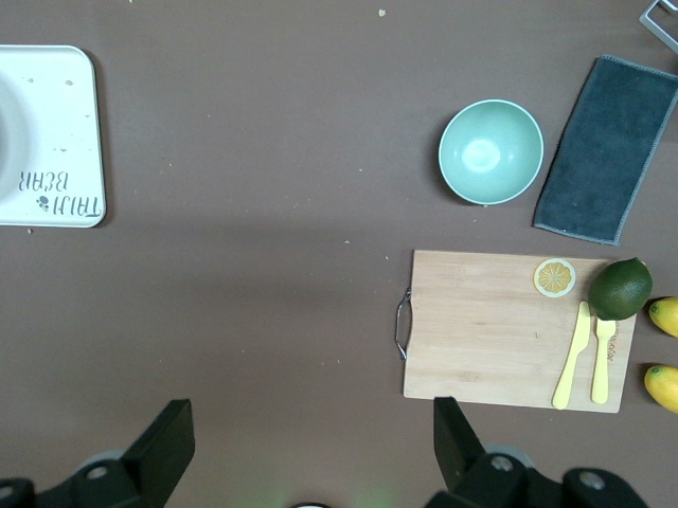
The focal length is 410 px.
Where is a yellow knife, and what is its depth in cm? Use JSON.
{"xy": [583, 330], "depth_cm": 59.8}
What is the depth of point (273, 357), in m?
0.66
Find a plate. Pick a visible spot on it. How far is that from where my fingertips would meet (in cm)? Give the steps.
Where the fingertips would meet: pixel (314, 404), depth ≈ 16.4 cm
Plate: pixel (50, 143), depth ≈ 62.4 cm
Forward = object depth - fingertip depth = 62.4 - 16.4 = 46.0 cm
Right of the fingertips ≈ -43.7 cm
Down from the fingertips ≈ -23.3 cm
Distance = √(forward² + right² + down²) = √(46.0² + (-43.7)² + (-23.3)²) = 67.6 cm
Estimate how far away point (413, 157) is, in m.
0.59
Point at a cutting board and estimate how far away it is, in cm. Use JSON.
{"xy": [491, 339], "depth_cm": 61.3}
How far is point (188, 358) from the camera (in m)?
0.67
